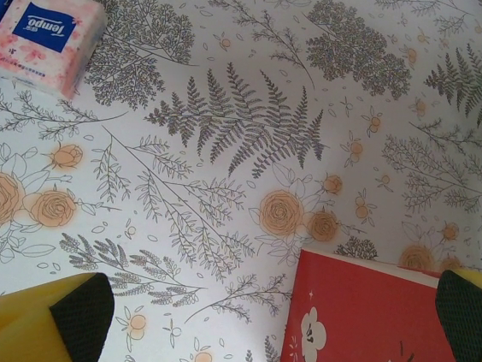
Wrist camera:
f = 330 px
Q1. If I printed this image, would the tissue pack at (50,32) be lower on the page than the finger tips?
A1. no

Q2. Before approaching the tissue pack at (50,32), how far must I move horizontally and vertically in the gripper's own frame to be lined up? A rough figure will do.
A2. left by 16 cm, up by 5 cm

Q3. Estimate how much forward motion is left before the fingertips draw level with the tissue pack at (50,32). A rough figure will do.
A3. around 18 cm

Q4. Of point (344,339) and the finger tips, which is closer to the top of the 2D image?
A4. the finger tips

